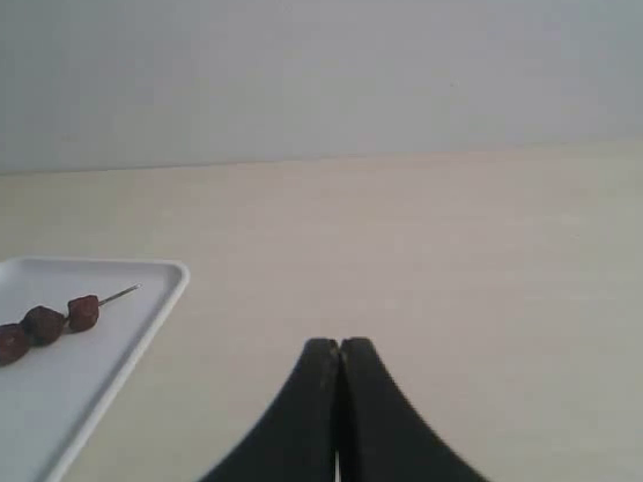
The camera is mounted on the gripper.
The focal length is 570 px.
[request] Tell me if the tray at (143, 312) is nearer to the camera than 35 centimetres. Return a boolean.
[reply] False
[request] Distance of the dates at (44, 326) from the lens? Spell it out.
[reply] Forty-two centimetres
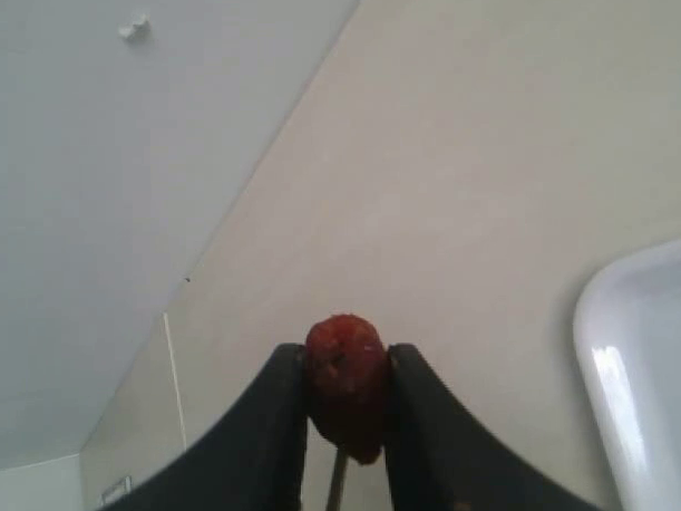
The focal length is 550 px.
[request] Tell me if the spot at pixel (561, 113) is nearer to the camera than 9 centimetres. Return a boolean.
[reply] False
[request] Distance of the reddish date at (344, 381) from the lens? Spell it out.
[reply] Eleven centimetres
